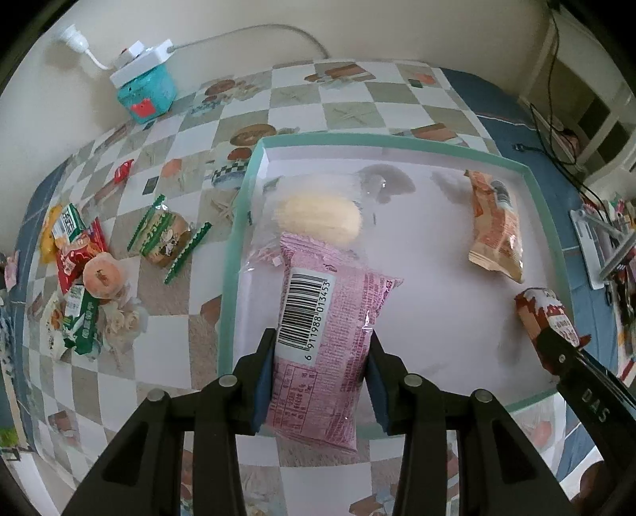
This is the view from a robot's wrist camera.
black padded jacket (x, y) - not in this picture
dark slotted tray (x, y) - no dark slotted tray visible
depth to the shallow tray near (239,222) - 0.169 m
camera-to-crinkly pink packet near (330,318) distance - 0.095 m
the spot at pixel (262,84) observed depth - 0.276 m
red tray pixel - no red tray in this image
